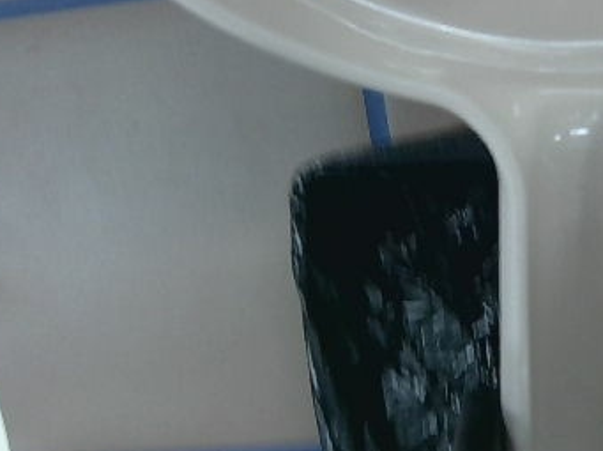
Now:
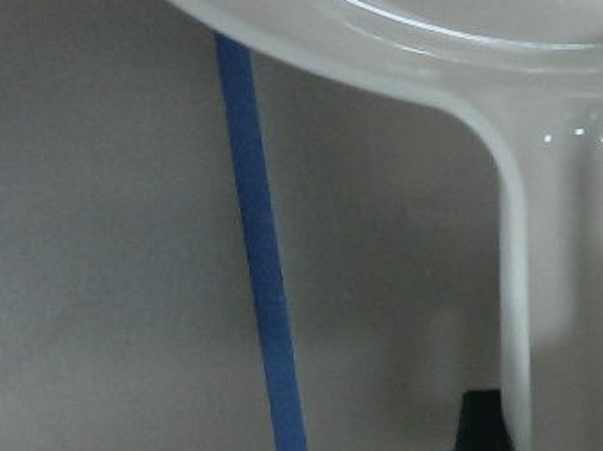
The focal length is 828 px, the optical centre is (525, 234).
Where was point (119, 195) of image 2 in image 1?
out of view
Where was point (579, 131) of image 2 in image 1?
moved
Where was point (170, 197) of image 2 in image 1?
out of view
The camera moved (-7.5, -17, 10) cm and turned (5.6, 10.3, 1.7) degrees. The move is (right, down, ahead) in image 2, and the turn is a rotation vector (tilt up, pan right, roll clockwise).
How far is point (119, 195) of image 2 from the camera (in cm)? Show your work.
Same point in image 1: out of view, so can't triangulate
Depth by eye ≈ 25.8 cm
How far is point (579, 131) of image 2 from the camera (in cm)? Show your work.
Same point in image 1: it moved, so can't triangulate
Depth by eye ≈ 15.0 cm
